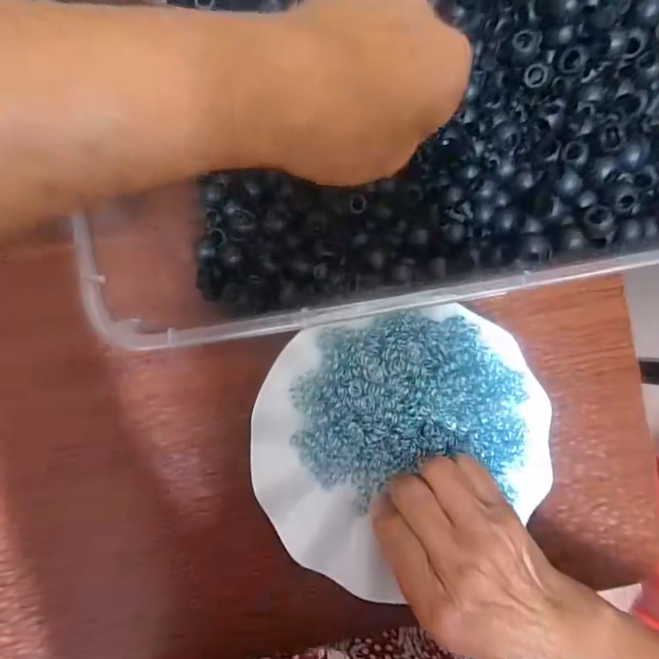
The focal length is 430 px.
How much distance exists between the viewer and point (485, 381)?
259 mm

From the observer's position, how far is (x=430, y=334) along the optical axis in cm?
26.0

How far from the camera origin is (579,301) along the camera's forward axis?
0.298 m

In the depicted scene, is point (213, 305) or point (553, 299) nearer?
point (213, 305)

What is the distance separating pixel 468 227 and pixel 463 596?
0.616 feet

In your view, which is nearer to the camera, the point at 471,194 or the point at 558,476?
the point at 471,194

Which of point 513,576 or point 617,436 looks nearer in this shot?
point 513,576

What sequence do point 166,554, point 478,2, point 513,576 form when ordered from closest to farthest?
point 513,576, point 478,2, point 166,554

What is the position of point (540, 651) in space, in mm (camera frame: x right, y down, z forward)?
(102, 156, 206)

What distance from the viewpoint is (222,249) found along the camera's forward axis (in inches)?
9.24

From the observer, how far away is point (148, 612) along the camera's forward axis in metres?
0.265

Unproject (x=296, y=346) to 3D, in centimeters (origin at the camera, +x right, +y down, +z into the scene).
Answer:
(-2.1, 1.0, 26.6)

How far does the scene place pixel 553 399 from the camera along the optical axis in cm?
29.9

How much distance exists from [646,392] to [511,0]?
90.6 cm

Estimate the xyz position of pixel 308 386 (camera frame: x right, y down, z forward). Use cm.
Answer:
(-1.3, 3.6, 26.6)

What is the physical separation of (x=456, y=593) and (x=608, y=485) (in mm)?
167

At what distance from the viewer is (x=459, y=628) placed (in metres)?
0.196

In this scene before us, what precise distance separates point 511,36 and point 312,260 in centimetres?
16.1

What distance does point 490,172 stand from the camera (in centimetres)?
24.1

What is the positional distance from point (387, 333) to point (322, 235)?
0.071m

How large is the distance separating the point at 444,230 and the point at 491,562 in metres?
0.174

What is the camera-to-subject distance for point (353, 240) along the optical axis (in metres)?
0.248

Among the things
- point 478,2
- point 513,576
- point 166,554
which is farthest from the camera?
point 166,554
